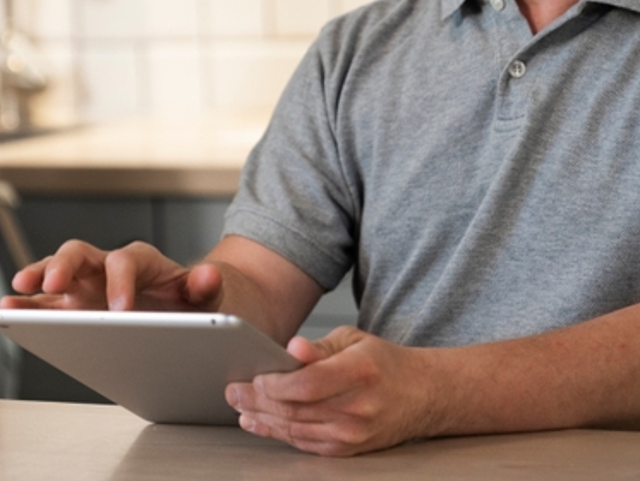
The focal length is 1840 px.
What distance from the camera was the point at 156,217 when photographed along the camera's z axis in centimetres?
291

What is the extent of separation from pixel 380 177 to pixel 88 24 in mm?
2030

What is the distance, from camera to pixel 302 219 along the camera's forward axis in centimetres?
170

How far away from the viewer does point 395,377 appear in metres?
1.32

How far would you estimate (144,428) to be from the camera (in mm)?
1420

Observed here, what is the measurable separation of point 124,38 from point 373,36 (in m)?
1.92

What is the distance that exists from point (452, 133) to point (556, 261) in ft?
0.49

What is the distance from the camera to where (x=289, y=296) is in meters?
1.69

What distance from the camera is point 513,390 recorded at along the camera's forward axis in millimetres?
1371

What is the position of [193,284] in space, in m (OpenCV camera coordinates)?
(-0.11, 0.04, 1.54)

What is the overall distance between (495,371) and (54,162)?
1672mm

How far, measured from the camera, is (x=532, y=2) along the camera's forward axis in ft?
5.47

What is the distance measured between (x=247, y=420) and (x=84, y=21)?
7.82ft

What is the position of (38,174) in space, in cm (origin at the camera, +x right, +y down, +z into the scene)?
(-45, -11, 293)

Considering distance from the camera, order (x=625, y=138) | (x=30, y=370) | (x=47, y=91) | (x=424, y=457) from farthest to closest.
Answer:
(x=47, y=91)
(x=30, y=370)
(x=625, y=138)
(x=424, y=457)

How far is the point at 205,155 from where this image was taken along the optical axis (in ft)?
9.69

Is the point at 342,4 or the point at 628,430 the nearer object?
the point at 628,430

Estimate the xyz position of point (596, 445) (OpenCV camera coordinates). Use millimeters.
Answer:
(195, 145, 1343)

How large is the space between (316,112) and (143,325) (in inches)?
22.2

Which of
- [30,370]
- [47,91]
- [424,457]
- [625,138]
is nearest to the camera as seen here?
[424,457]

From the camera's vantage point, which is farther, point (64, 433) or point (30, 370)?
point (30, 370)

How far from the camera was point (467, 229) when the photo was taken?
1.62 metres

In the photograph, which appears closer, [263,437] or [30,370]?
[263,437]
